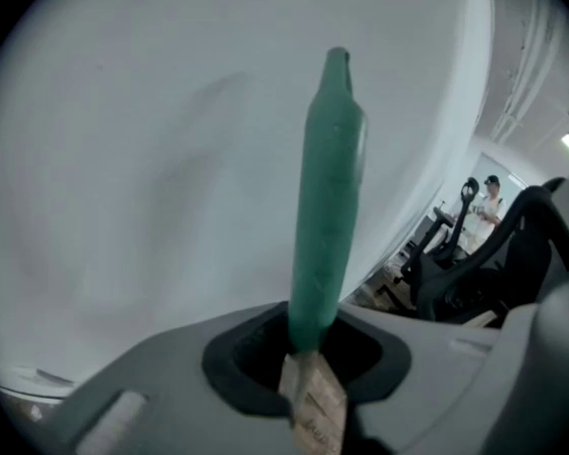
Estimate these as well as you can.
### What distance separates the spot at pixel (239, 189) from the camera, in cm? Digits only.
7.5

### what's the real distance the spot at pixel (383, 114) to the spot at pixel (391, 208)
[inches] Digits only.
8.7

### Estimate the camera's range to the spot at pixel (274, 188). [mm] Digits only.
86

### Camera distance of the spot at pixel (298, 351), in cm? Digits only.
8.2

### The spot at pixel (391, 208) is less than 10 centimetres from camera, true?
Nope.

